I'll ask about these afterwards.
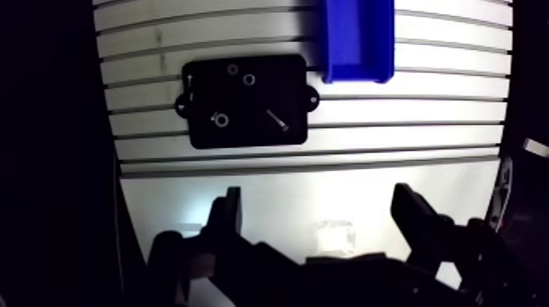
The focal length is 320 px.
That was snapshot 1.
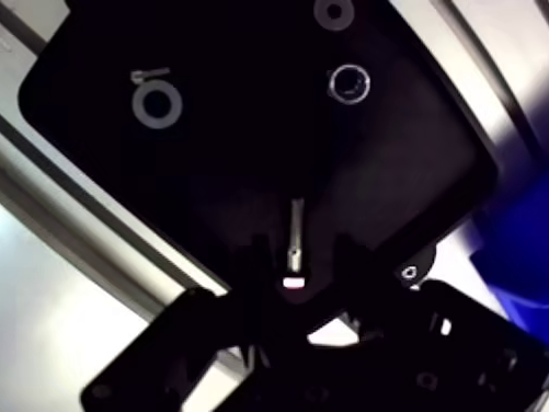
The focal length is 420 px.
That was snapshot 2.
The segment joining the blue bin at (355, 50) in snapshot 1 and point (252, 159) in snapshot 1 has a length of 0.261 m.
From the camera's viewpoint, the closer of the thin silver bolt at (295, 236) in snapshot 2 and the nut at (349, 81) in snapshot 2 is the nut.
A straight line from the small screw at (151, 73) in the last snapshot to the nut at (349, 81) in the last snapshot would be 0.087 m long.
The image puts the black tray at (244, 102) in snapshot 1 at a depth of 0.515 m.
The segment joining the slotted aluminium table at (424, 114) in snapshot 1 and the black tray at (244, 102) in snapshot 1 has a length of 0.327 m.
